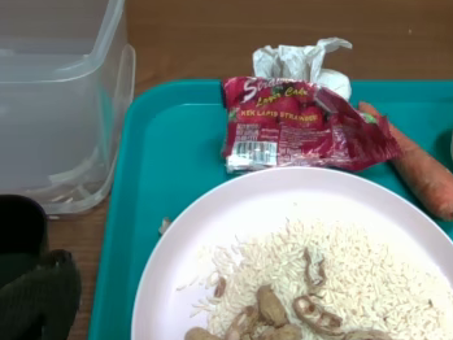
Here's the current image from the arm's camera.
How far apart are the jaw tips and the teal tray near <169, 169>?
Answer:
Around 8.6 inches.
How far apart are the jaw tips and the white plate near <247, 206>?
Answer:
Around 6.8 inches.
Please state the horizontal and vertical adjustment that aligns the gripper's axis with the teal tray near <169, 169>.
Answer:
Left: 3.1 inches, down: 3.5 inches.
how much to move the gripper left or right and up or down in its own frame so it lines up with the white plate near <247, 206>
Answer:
Left: 0.9 inches, down: 3.6 inches.
